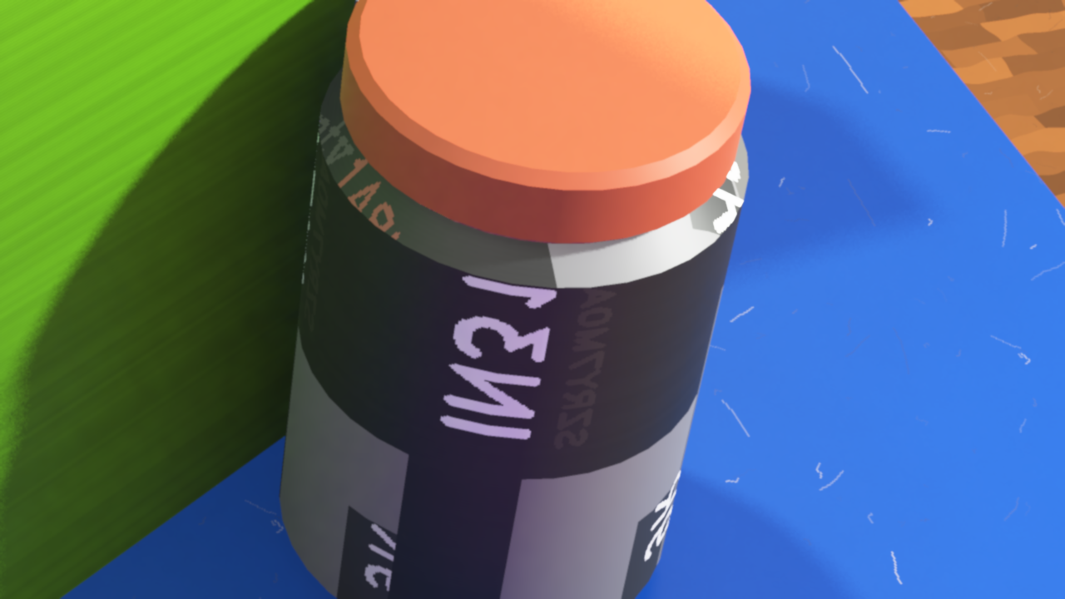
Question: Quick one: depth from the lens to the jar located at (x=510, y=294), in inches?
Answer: It's roughly 19in from the lens.

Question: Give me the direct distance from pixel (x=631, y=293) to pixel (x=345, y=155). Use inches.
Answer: Close to 2in.

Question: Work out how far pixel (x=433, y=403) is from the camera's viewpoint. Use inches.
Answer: The camera is 20in from pixel (x=433, y=403).

